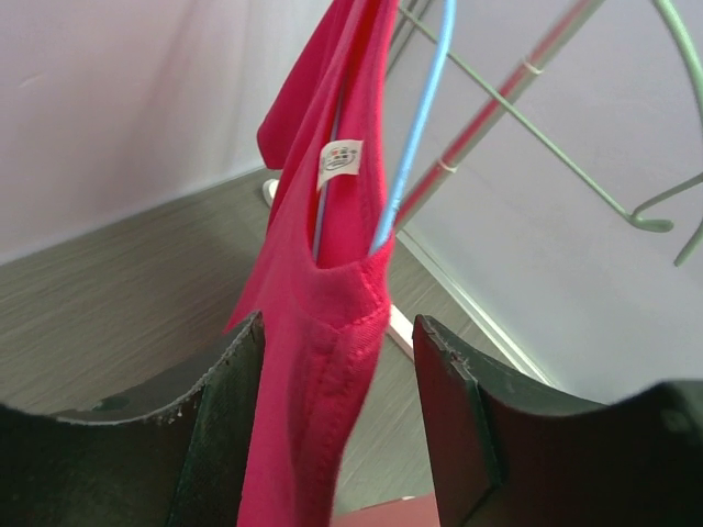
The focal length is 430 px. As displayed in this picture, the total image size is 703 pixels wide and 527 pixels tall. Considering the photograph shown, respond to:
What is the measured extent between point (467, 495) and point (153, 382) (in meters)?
0.07

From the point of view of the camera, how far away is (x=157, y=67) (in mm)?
410

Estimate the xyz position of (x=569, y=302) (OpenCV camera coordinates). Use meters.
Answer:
(0.362, 0.061, 0.715)

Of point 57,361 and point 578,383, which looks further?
point 578,383

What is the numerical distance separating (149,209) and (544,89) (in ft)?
1.84

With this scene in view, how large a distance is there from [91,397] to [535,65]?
51.0cm

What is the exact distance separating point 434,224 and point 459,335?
22.2 centimetres

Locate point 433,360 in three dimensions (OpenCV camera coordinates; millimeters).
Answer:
(22, 25, 115)

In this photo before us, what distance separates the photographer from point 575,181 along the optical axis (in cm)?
62.8

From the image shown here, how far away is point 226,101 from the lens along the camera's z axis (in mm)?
522

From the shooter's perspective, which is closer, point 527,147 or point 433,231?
point 527,147

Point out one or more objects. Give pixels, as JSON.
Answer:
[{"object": "blue hanger", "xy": [420, 110]}]

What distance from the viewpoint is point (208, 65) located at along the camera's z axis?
0.46 m

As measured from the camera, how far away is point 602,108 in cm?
56.7

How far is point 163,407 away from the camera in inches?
2.76

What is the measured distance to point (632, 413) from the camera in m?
0.04

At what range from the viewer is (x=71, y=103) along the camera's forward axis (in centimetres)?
37.3

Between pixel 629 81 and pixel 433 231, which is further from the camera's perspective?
pixel 433 231
